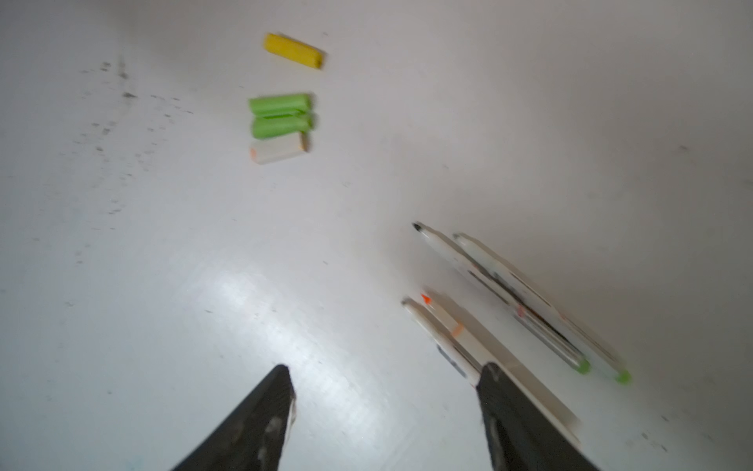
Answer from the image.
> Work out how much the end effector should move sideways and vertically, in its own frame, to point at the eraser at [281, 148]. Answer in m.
0.073 m to the left and 0.051 m up
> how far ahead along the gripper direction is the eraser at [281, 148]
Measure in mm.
132 mm
